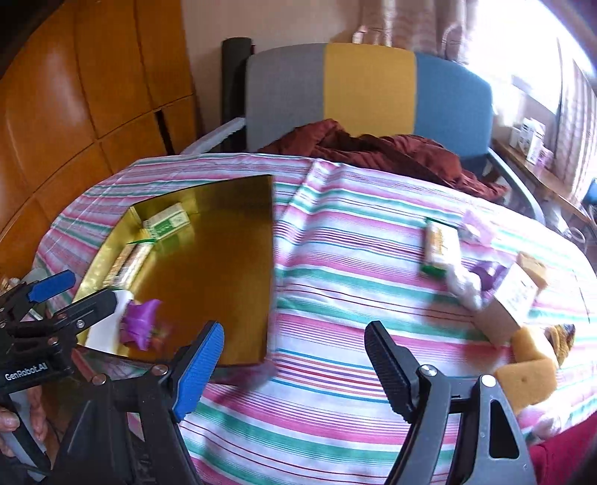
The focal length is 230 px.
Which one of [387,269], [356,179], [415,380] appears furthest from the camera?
[356,179]

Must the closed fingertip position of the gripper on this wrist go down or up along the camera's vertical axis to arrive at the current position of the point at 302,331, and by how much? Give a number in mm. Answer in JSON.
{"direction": "down", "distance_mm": 32}

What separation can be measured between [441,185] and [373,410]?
0.490 m

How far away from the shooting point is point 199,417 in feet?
0.520

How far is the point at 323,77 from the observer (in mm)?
728

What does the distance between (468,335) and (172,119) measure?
143.7 cm

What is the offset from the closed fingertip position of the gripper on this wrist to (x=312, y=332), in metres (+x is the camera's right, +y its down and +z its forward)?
(0.017, 0.032, 0.085)

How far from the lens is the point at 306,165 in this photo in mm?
450

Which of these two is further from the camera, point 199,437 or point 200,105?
point 200,105

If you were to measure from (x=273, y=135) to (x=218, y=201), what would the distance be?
30.93 inches

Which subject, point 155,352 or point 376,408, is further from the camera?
point 155,352

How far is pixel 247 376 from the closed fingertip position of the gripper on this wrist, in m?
0.090

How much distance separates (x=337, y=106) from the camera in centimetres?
79.0

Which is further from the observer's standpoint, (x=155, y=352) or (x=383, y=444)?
(x=155, y=352)

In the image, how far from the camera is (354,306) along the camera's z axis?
22.9cm

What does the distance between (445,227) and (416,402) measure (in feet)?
1.057

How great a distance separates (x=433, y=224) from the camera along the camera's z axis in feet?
1.006

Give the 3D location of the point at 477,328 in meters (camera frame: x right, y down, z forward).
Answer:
(0.207, 0.077, 0.191)

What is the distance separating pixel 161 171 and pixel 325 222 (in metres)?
0.521

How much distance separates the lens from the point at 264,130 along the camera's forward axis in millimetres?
960

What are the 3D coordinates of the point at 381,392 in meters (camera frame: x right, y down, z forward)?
(0.076, 0.115, 0.167)

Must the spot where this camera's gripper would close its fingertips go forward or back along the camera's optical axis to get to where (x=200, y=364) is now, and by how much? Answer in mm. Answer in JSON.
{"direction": "back", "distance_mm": 44}

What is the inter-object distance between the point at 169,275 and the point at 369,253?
0.262 m

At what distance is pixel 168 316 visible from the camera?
0.769 feet

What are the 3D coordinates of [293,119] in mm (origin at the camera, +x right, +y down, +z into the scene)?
(-5, -631, 892)

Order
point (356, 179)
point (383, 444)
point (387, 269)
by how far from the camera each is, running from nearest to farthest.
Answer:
point (383, 444) < point (387, 269) < point (356, 179)

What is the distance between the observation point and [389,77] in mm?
626
